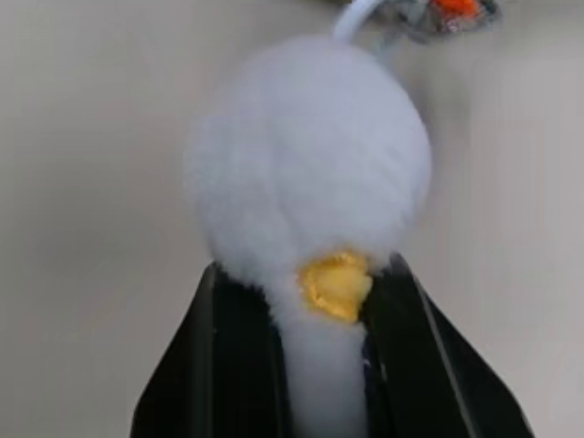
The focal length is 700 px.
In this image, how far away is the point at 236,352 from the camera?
0.07 m

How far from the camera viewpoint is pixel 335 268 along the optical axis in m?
0.07

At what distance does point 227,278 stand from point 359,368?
0.057ft

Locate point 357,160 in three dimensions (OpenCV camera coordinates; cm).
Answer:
(0.7, -0.6, 7.4)

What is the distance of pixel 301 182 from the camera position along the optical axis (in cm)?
7.3

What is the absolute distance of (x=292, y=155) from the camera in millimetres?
74

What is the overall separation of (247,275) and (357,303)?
0.01 m

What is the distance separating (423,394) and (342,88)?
0.109ft

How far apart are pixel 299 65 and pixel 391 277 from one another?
0.03 metres

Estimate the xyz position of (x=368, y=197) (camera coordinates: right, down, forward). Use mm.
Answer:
(8, -2, 74)

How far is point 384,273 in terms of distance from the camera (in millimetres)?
76

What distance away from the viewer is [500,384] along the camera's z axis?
7.0cm

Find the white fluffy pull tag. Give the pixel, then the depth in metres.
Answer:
[310,155], 0.073 metres

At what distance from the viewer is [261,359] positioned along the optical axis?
0.07m

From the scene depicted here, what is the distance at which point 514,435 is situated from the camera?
0.07m
